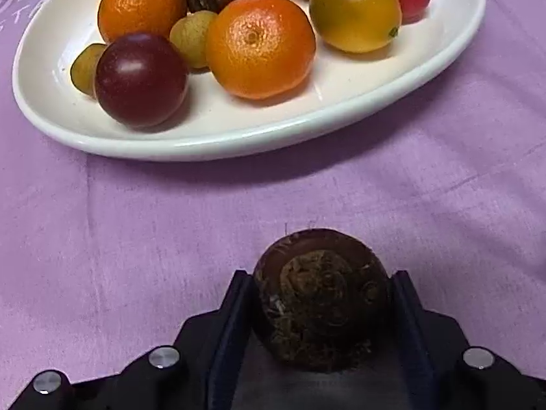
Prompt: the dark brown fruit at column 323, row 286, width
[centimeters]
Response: 3.5

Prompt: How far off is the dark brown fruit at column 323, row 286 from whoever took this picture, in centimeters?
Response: 10.1

